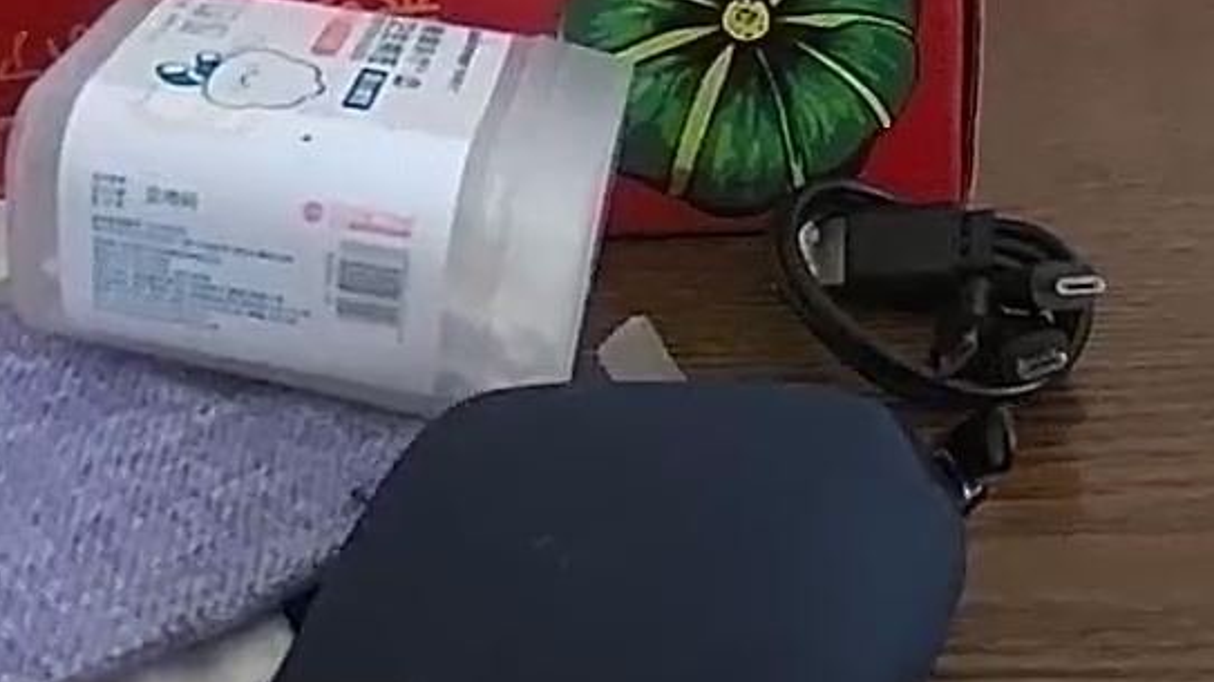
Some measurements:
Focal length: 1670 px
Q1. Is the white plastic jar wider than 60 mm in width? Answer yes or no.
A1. yes

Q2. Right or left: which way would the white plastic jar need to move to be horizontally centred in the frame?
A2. right

